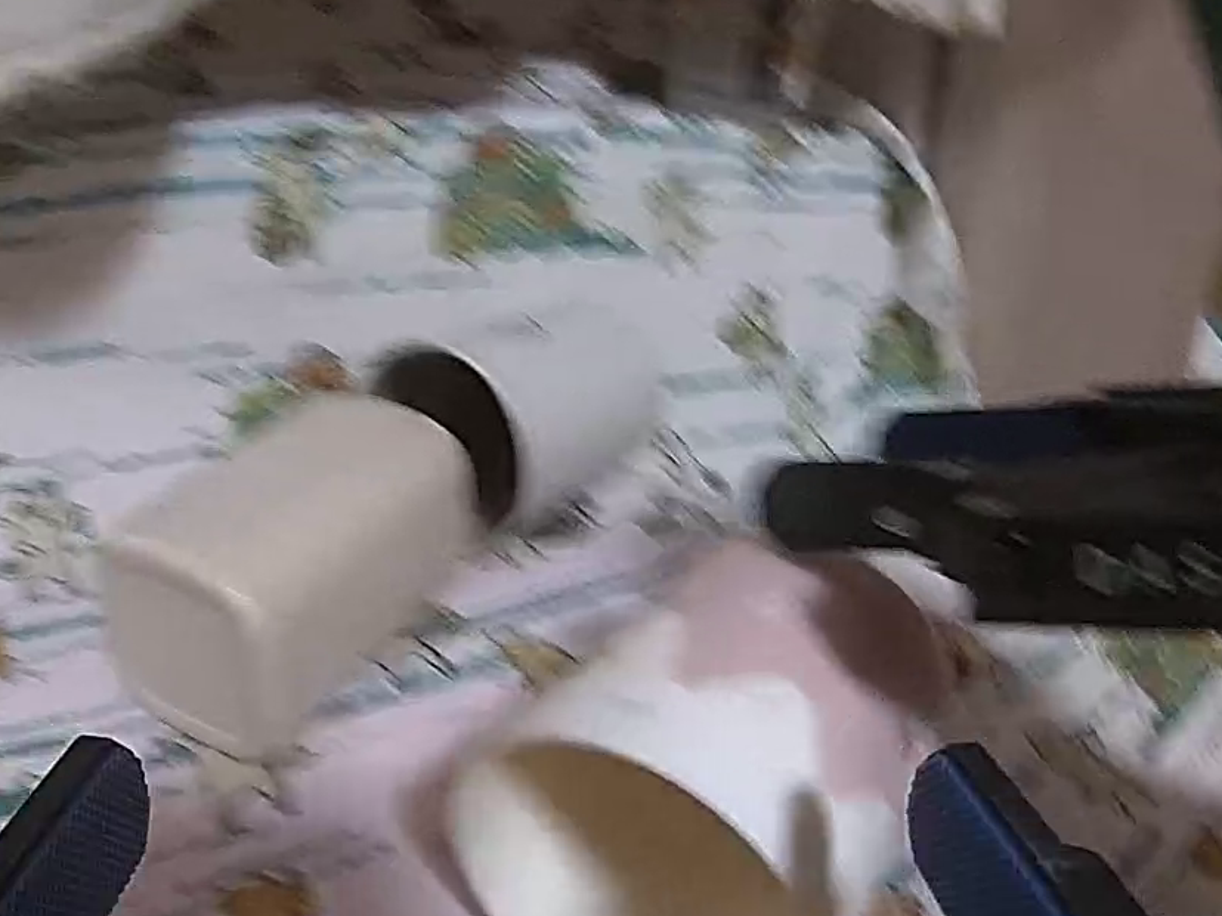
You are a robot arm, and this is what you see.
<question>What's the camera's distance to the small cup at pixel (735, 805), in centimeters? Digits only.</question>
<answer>13.5</answer>
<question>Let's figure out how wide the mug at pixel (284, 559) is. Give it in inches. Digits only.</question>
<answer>2.8</answer>
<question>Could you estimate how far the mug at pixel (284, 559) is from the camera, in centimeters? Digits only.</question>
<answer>22.0</answer>
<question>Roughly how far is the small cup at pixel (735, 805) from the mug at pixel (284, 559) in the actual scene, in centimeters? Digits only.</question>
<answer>13.0</answer>
